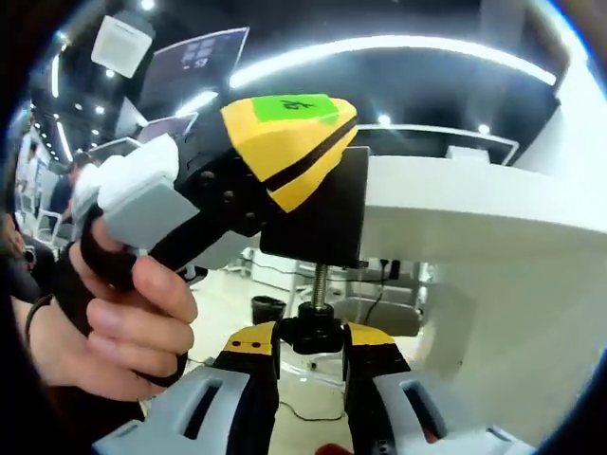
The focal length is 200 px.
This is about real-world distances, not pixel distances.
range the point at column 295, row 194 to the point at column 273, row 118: 4 centimeters.
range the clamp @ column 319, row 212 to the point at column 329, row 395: 104 centimeters.
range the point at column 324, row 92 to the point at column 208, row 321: 320 centimeters.
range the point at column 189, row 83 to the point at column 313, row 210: 100 centimeters.
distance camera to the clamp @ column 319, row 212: 9 centimeters.
